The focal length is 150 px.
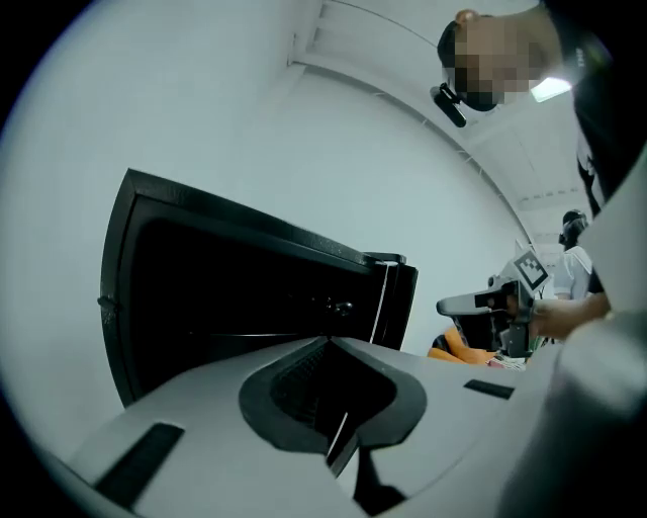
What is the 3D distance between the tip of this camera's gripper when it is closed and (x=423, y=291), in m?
1.225

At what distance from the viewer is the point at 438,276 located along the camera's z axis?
3.593 feet

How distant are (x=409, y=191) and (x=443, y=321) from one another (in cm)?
114.6

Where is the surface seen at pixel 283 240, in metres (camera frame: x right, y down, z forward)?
(-0.044, -0.020, 0.154)

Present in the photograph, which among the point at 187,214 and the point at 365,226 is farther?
the point at 365,226

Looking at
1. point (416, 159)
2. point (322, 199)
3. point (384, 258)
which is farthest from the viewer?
point (416, 159)

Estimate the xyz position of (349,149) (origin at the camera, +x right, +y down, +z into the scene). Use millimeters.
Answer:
(158, -762, 913)

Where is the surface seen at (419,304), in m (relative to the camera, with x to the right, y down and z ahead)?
(0.720, 0.346, 1.056)

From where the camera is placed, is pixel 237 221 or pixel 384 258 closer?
pixel 237 221

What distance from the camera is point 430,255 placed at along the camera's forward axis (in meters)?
1.073

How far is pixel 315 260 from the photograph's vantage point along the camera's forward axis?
182 mm

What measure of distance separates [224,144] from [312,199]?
0.603 metres

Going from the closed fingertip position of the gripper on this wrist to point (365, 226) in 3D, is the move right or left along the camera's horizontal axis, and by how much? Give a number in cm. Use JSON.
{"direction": "right", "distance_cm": 24.2}

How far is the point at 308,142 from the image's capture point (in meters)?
0.848

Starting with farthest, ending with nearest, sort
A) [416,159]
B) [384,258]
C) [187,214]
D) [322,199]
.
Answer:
[416,159]
[322,199]
[384,258]
[187,214]

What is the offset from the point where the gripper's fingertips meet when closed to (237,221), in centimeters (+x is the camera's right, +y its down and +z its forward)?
(-8.8, -8.8, 1.3)

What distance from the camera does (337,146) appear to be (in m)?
0.893

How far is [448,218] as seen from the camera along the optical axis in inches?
44.50

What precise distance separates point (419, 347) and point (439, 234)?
968mm

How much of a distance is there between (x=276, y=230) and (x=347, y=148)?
107.8 centimetres

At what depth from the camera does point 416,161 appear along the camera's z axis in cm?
104.8

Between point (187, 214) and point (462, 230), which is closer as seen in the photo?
point (187, 214)

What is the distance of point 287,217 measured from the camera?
0.836 meters

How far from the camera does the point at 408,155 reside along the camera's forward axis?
1.032 meters

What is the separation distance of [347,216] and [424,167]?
0.900m

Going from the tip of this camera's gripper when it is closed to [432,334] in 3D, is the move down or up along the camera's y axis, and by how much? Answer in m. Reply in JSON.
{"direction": "down", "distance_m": 0.595}

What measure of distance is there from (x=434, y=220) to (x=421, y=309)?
732 millimetres
